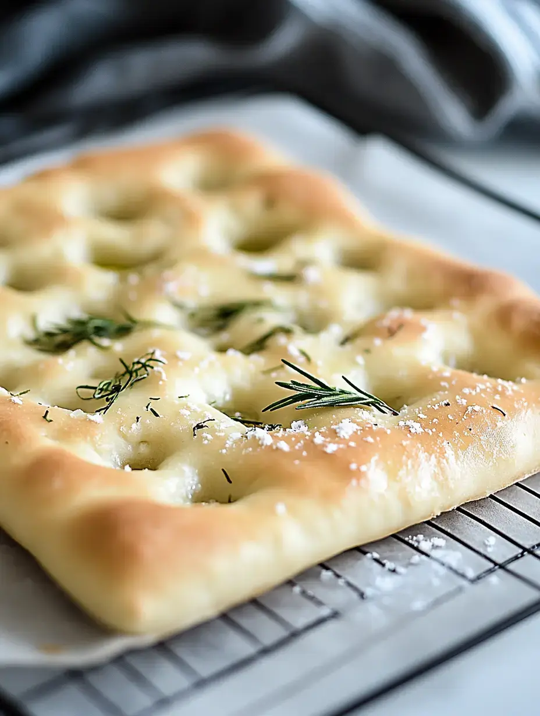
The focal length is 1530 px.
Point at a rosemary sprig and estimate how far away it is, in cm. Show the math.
Location: (326, 395)
Edges: (275, 383), (397, 412)
Apparent size = sqrt((397 - 275)^2 + (412 - 383)^2) = 125 px
Actual size ≈ 3.9 cm
Depth = focal length * actual size / apparent size = 1530 * 3.9 / 125 = 47.7 cm
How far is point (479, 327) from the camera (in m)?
0.53
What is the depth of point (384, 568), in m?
0.45
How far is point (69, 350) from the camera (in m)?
0.51
